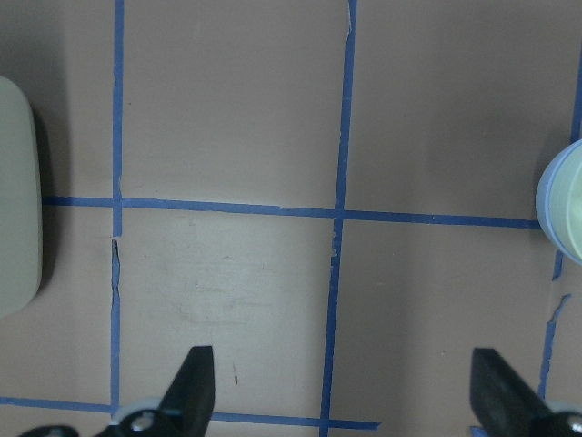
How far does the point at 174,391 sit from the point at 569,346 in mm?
491

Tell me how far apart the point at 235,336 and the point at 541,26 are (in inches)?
18.03

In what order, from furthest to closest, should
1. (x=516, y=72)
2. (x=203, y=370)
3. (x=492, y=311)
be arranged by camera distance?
(x=492, y=311)
(x=516, y=72)
(x=203, y=370)

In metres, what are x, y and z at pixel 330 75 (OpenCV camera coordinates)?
(0.039, -0.151, 0.439)

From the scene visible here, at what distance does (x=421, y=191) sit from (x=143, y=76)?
0.32m

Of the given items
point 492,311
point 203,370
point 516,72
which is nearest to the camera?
point 203,370

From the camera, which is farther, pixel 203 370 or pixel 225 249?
pixel 225 249

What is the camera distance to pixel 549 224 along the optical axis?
0.40 meters

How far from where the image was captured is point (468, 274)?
0.46 metres

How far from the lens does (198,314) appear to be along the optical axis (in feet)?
1.55

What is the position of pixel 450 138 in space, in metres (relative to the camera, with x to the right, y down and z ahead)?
(0.165, -0.085, 0.442)

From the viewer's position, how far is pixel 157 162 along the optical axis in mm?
455

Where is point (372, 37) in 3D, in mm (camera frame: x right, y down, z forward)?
(81, -187, 433)

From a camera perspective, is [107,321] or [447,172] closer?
[447,172]

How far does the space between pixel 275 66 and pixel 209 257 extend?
0.22 meters

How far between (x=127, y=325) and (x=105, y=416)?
0.379ft

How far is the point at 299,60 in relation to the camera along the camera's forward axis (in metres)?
0.44

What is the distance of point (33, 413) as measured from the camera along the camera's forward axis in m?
0.49

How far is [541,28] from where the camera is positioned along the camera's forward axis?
0.43 meters

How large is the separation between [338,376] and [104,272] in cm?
28.8

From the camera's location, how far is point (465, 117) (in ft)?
1.44

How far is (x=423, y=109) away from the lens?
440 mm
